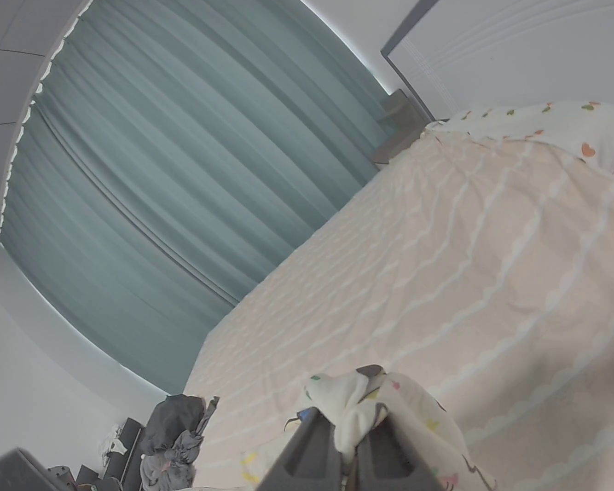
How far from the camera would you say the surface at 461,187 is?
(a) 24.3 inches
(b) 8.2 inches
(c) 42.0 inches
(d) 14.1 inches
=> d
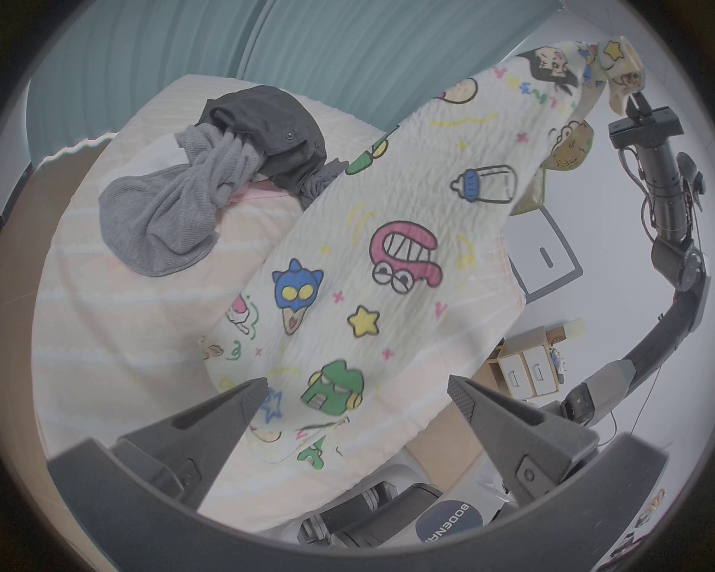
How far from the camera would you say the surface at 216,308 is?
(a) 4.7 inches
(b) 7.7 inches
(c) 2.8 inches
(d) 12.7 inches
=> b
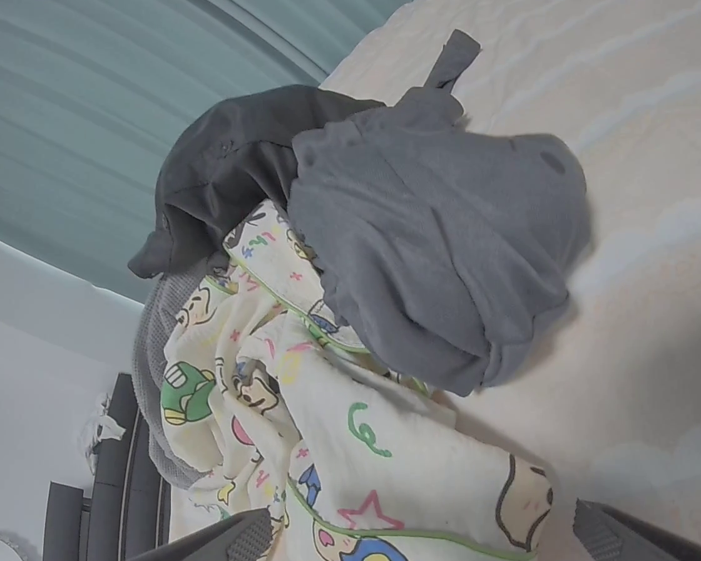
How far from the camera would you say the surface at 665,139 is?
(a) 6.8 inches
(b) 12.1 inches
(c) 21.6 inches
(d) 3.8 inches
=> d
